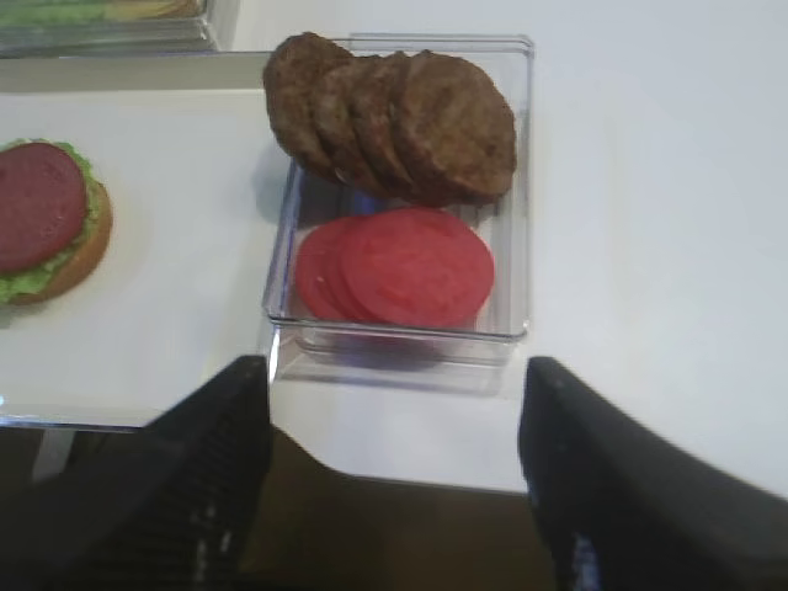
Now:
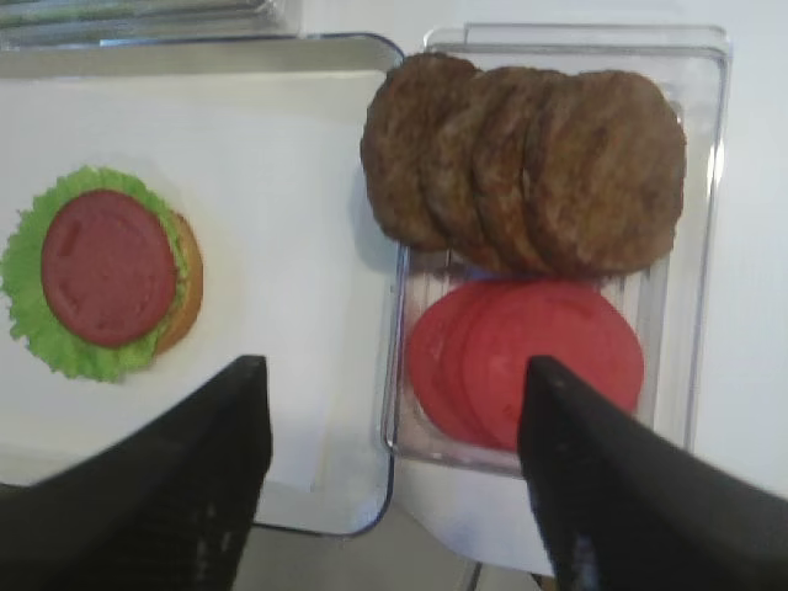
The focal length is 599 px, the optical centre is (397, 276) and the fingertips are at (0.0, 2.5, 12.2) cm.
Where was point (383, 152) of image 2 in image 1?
[280, 79]
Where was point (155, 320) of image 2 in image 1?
[56, 248]
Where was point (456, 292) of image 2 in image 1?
[337, 221]
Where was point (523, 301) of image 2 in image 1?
[394, 220]
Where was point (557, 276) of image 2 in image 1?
[421, 198]
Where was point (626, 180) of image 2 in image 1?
[469, 130]
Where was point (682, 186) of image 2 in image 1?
[514, 148]
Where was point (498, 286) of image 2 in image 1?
[373, 213]
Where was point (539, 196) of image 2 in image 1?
[401, 115]
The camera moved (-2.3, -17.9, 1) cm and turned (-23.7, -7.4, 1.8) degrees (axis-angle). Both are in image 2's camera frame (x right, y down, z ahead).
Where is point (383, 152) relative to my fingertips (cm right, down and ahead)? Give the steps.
Same point in image 1: (280, 79)
Lens distortion: small
With the camera's turn undone = (280, 79) rotated by (23.7, 7.4, -1.8) degrees = (327, -249)
Parallax in y = -249 - 152 = -401 px
Pixels from centre = -249 - 276 = -525 px
Depth = (focal length * move down - pixels from centre * move ahead) / parallax = (599 * (-17.9) - (-525) * 1) / (-401) = (-10722.1 - (-525)) / (-401) = -10197.1 / (-401) = 25.4 cm
Right of the camera = (x - centre x) * depth / focal length = (383 - 397) * 25.4 / 599 = -0.6 cm
Down from the camera = (y - centre y) * depth / focal length = (152 - 276) * 25.4 / 599 = -5.3 cm
From the fingertips = (right, down, depth) - fingertips = (-0.6, -5.3, 25.4) - (0.0, 2.5, 12.2) = (-0.6, -7.8, 13.2) cm
If I closed now, would that point be between the fingertips? no
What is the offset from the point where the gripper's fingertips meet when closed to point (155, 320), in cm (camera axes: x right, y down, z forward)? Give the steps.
Same point in image 1: (56, 248)
Lens distortion: small
With the camera's turn undone = (56, 248) rotated by (23.7, 7.4, -1.8) degrees = (118, 1)
Parallax in y = 1 - 320 = -319 px
Pixels from centre = 1 - 276 = -275 px
Depth = (focal length * move down - pixels from centre * move ahead) / parallax = (599 * (-17.9) - (-275) * 1) / (-319) = (-10722.1 - (-275)) / (-319) = -10447.1 / (-319) = 32.7 cm
Right of the camera ≈ -13.0 cm
Down from the camera ≈ 2.4 cm
From the fingertips = (right, down, depth) - fingertips = (-13.0, 2.4, 32.7) - (0.0, 2.5, 12.2) = (-13.0, -0.1, 20.5) cm
If I closed now, would that point be between the fingertips? no
